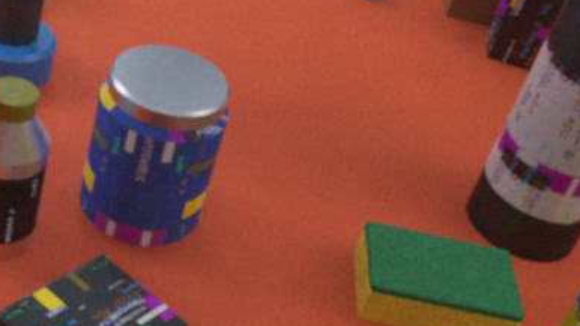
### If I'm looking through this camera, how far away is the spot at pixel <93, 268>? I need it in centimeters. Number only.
68.5

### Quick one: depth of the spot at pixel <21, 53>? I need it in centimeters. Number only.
83.5

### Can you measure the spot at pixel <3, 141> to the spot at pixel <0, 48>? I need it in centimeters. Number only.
19.9

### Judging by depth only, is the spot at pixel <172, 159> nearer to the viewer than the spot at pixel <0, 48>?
Yes.

